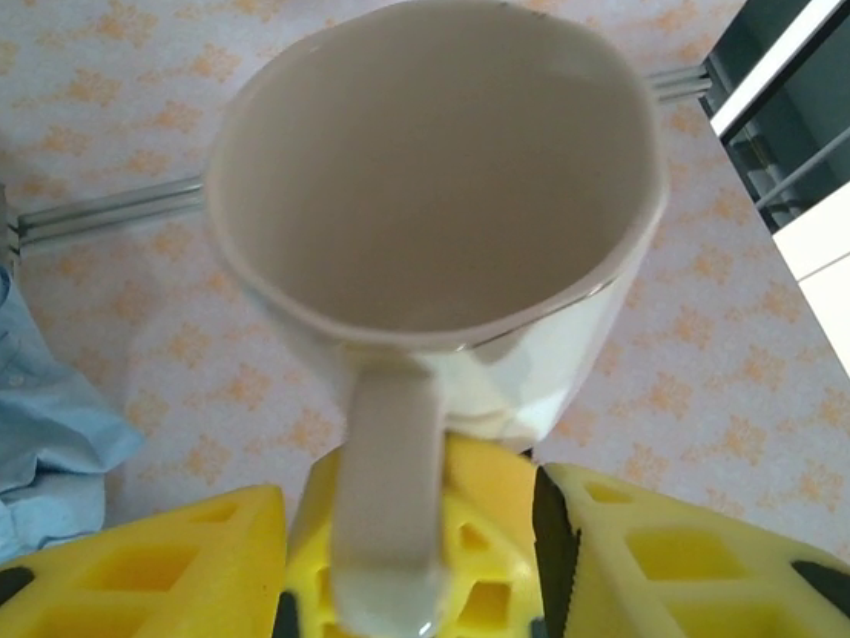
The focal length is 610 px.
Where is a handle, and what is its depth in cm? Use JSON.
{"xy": [379, 505], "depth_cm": 8.4}
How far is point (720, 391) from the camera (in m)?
0.732
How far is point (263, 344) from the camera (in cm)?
74.9
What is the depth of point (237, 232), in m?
0.108
